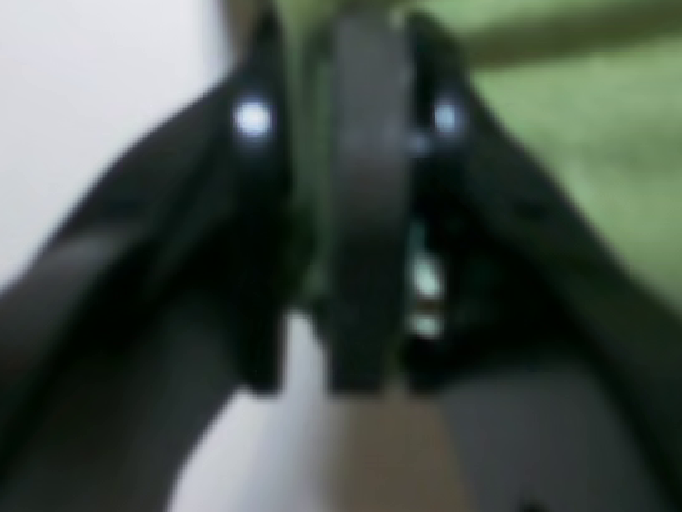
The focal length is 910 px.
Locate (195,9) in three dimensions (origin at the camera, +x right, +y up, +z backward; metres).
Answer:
(-0.031, 0.052, -0.186)

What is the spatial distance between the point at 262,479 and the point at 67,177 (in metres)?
0.074

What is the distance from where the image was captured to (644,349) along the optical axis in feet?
0.233

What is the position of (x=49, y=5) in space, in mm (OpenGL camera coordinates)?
(-63, 54, -188)

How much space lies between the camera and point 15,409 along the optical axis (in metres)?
0.062

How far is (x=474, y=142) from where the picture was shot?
0.322ft

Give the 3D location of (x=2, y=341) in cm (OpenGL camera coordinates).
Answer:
(-2.5, -0.6, -6.8)

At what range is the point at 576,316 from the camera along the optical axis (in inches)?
2.92

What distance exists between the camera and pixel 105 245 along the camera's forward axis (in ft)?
0.258

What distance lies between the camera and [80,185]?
0.190 m

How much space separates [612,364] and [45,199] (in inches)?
5.82

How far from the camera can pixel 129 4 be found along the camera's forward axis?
0.187 meters

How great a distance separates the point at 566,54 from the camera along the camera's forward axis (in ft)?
0.505

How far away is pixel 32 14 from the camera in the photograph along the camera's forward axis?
18.8cm
